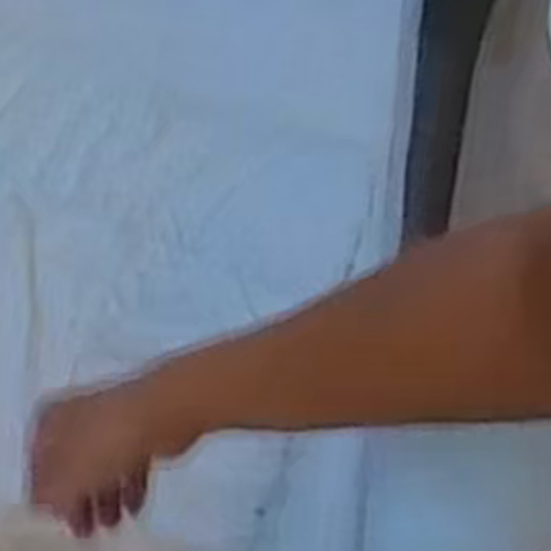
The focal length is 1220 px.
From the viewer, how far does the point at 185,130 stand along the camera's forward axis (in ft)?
2.97

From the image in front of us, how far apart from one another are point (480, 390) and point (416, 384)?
1.13 inches

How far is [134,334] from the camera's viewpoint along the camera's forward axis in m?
0.81

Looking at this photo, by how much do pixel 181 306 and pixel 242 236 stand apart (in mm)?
72

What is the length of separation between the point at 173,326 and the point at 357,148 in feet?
0.73

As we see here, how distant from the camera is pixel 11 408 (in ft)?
2.66

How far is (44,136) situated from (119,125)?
0.06 metres

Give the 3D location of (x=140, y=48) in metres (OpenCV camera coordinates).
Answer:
(-0.105, -0.176, 0.932)

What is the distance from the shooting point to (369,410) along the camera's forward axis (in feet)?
1.88

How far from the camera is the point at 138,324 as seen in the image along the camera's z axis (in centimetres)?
81.7

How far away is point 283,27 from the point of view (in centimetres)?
100.3

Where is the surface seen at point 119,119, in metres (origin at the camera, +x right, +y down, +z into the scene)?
(-0.113, -0.112, 0.875)

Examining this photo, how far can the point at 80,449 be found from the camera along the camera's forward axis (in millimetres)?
619

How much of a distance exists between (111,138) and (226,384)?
0.34 metres

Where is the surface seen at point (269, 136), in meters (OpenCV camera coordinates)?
(-0.005, -0.106, 0.932)

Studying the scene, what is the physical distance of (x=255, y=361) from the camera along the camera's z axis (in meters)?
0.57

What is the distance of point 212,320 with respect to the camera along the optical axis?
83.2 cm

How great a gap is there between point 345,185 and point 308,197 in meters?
0.04
